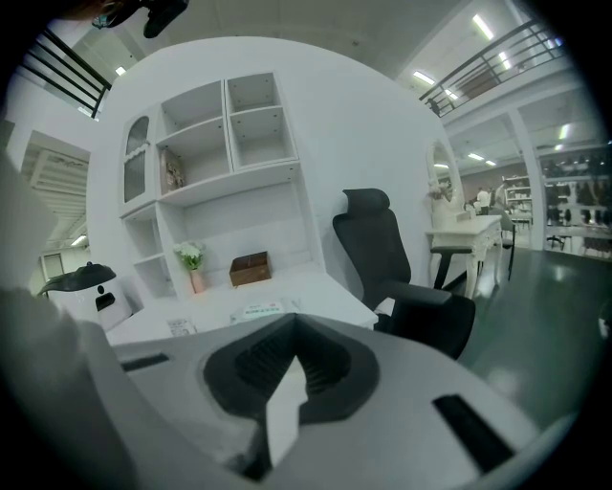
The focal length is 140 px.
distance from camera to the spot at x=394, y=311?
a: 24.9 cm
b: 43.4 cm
b: 43.4 cm
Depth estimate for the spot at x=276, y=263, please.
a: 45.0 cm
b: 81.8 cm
b: 81.8 cm
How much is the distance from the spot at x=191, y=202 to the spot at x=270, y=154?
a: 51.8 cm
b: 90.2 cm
a: 51.8 cm
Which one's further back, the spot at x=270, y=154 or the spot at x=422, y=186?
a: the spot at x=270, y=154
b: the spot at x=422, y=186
b: the spot at x=422, y=186
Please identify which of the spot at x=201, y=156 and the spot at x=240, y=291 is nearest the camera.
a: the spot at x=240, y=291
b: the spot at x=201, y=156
a: the spot at x=240, y=291
